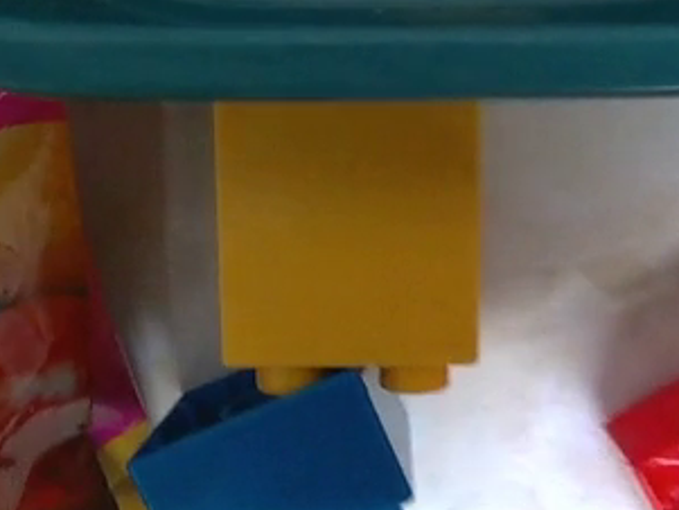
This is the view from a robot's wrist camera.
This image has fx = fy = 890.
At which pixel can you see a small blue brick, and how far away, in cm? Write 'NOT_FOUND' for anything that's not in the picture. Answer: 285,475, 11.2 centimetres
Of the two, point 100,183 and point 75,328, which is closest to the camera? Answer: point 75,328
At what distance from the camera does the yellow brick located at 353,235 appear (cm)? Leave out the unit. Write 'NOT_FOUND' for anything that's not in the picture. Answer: 10.8
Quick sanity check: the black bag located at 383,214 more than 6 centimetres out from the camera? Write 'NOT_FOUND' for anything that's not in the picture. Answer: NOT_FOUND
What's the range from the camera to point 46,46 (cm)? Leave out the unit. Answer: 7.2
